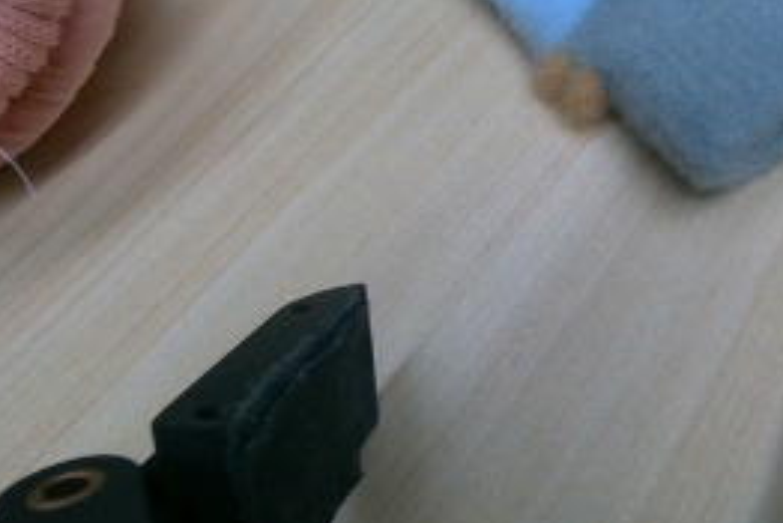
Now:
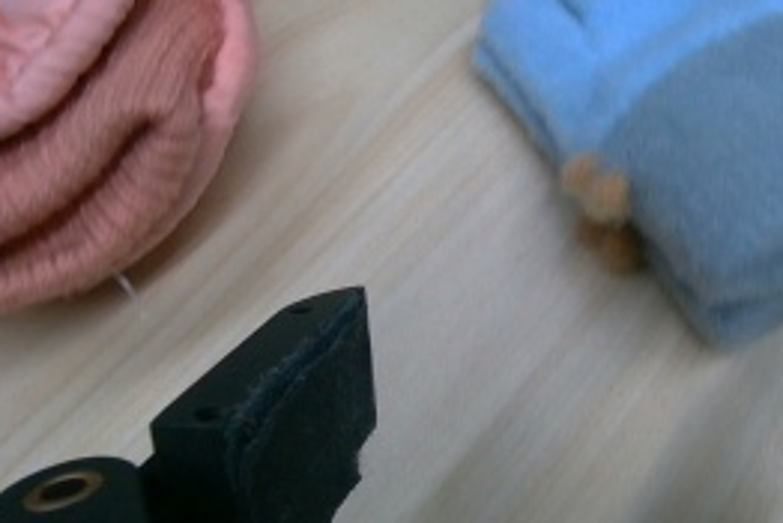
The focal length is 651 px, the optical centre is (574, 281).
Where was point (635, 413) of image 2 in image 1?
[613, 271]
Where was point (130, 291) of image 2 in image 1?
[25, 180]
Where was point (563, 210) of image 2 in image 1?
[520, 69]
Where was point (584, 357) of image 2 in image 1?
[551, 215]
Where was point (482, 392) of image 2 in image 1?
[436, 261]
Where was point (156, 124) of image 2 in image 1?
out of view
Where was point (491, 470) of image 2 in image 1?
[449, 341]
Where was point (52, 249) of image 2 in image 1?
out of view
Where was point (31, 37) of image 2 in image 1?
out of view
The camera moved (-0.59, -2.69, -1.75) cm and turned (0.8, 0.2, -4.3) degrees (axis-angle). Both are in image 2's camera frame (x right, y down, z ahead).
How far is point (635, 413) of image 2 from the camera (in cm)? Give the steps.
Match in image 1: (613, 271)
Lens distortion: small
Corrected for the turn = (613, 271) rotated by (-0.8, -0.2, 4.3) degrees = (611, 283)
Parallax in y = 283 − 413 = -130 px
Pixels from centre = 283 − 281 = 2 px
Depth = (focal length × move down − pixels from centre × move ahead) ÷ parallax = (651 × (-2.69) − 2 × (-1.75)) ÷ (-130) = (-1751.19 − (-3.5)) ÷ (-130) = -1747.69 ÷ (-130) = 13.4 cm
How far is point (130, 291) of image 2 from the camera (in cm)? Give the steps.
Match in image 1: (25, 180)
Lens distortion: small
Corrected for the turn = (25, 180) rotated by (-0.8, -0.2, 4.3) degrees = (31, 148)
Parallax in y = 148 − 291 = -143 px
Pixels from centre = 148 − 281 = -133 px
Depth = (focal length × move down − pixels from centre × move ahead) ÷ parallax = (651 × (-2.69) − (-133) × (-1.75)) ÷ (-143) = (-1751.19 − 232.75) ÷ (-143) = -1983.94 ÷ (-143) = 13.9 cm
